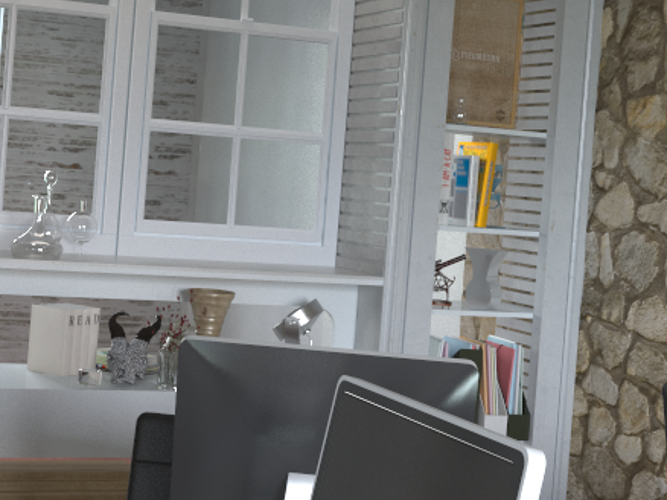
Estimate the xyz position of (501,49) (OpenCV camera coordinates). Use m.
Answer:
(0.53, -0.64, 4.33)

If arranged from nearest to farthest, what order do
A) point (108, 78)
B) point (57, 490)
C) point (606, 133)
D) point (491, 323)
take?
point (57, 490)
point (108, 78)
point (606, 133)
point (491, 323)

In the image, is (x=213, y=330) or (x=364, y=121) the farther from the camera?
(x=364, y=121)

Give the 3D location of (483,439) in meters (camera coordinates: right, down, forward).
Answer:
(0.17, 0.22, 1.59)

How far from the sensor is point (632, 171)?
4149 millimetres

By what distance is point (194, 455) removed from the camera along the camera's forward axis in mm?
2233

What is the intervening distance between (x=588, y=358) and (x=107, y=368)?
4.88 feet

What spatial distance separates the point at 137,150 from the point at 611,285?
4.93 ft

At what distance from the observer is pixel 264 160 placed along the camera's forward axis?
426 centimetres

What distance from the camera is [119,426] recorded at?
376 cm

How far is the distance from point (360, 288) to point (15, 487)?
1.23 m

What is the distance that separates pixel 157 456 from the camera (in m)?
3.11

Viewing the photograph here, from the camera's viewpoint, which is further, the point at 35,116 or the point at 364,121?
the point at 364,121

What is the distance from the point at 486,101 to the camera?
433 centimetres

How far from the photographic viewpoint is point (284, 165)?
4.29 m

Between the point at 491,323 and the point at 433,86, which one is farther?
the point at 491,323

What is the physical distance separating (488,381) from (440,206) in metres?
0.57

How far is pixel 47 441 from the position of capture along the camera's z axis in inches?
145

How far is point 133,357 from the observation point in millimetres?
3867

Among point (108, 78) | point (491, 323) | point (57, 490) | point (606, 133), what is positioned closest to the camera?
point (57, 490)

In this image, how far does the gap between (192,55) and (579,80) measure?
3.98ft

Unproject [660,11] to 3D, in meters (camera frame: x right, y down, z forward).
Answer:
(0.96, -0.71, 4.06)

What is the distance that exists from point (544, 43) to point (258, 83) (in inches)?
39.5
